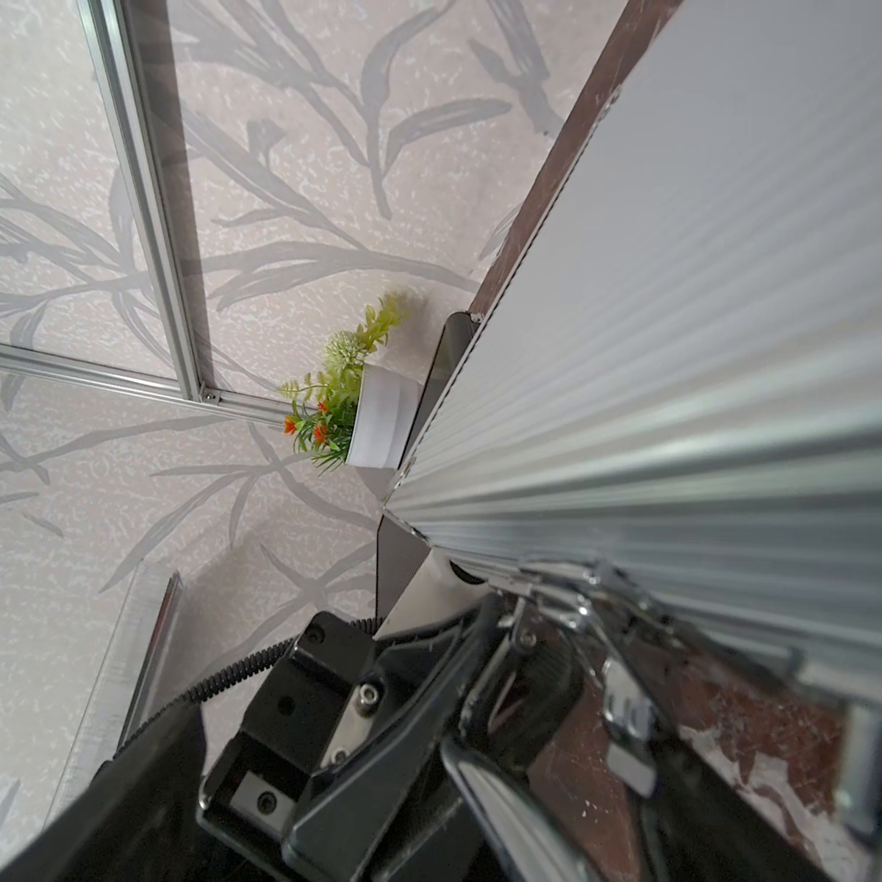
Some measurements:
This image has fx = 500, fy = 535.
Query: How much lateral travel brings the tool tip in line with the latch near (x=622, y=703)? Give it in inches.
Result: 1.5 in right.
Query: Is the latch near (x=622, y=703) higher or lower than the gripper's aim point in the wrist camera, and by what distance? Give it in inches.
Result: 0.5 in up.
